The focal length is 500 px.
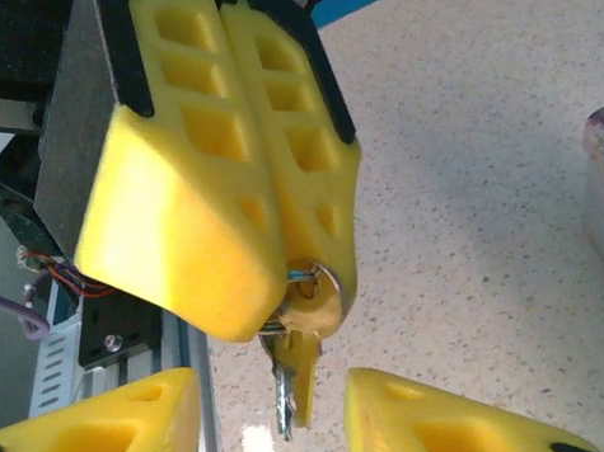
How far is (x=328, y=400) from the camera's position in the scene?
0.307m

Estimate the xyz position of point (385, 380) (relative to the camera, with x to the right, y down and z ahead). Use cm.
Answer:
(1.4, 2.6, 8.5)

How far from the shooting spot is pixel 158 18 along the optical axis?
0.085 m

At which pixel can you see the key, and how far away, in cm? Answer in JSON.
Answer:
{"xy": [300, 318], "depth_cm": 8.3}

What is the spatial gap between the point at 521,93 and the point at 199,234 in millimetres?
398

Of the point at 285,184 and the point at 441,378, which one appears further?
the point at 441,378

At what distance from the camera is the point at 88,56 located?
0.080 meters

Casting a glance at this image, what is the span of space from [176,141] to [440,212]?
31.3 cm

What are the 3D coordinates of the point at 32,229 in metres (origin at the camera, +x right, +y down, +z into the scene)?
(-0.187, 0.002, 0.332)

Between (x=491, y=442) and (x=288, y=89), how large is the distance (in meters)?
0.070

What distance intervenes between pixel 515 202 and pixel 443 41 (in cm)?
21.3

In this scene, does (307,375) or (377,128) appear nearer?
(307,375)

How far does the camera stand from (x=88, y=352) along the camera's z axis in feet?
1.254

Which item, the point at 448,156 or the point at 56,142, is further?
the point at 448,156

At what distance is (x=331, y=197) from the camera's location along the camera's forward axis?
9.1 cm

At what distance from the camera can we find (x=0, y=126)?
12.2 centimetres

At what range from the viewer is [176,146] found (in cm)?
7.3

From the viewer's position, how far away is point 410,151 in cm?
41.0
